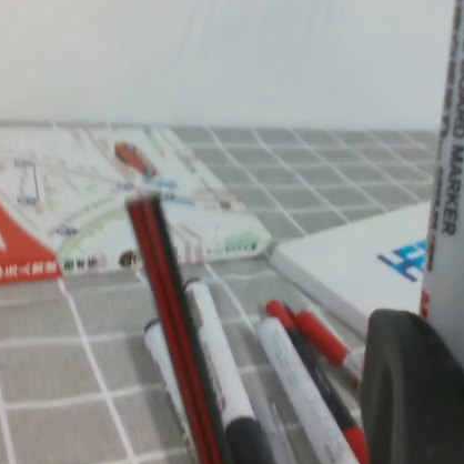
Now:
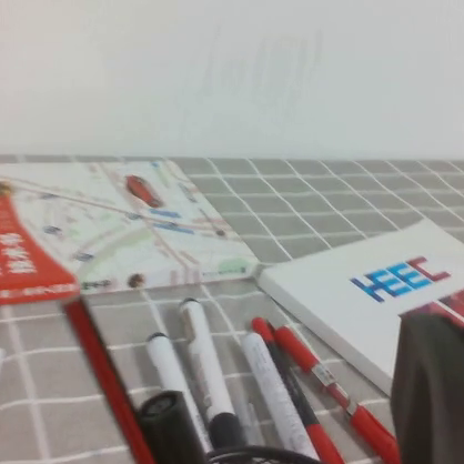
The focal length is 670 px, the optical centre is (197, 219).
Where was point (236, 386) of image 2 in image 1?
[254, 382]
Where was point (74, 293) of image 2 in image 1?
[55, 274]
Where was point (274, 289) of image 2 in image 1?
[290, 267]
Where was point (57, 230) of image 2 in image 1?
[34, 201]
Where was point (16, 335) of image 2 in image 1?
out of view
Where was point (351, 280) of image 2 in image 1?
[378, 257]
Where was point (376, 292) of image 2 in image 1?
[408, 270]
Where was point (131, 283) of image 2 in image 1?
[123, 262]
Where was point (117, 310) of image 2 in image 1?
[106, 293]
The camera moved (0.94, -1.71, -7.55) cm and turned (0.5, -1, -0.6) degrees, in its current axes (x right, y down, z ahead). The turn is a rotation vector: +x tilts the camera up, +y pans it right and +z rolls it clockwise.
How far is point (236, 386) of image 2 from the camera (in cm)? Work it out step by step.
Match in image 1: (254, 382)
Lens distortion: small
Without the rotation = (254, 382) rotated by (-0.5, 1, 0.6) degrees = (264, 389)
Disparity in x = 264 - 236 = 28 px
Pixels from centre = 264 - 197 = 67 px
Depth = (focal length × move right - pixels from centre × move ahead) / disparity = (670 × 0.94 - 67 × (-7.55)) / 28 = (629.8 - (-505.85)) / 28 = 1135.65 / 28 = 40.6 cm
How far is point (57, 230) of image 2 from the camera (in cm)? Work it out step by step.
Match in image 1: (34, 201)
Lens distortion: small
Without the rotation = (34, 201) rotated by (-0.5, 1, 0.6) degrees = (47, 205)
Disparity in y = 205 - 230 = -25 px
Pixels from centre = 205 - 219 = -14 px
Depth = (focal length × move down - pixels from centre × move ahead) / disparity = (670 × (-1.71) - (-14) × (-7.55)) / (-25) = (-1145.7 - 105.7) / (-25) = -1251.4 / (-25) = 50.1 cm
